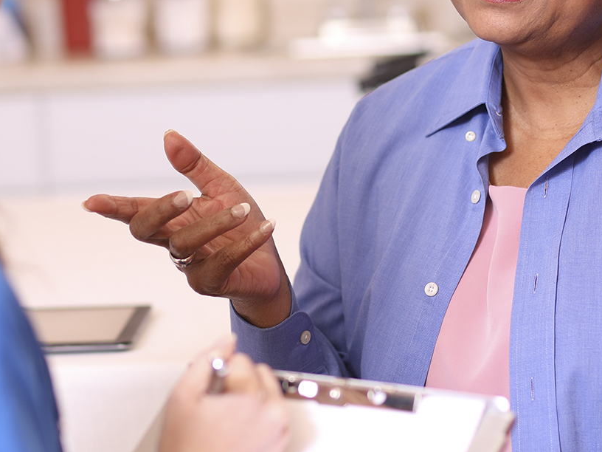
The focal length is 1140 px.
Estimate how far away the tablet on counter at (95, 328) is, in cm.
134.9
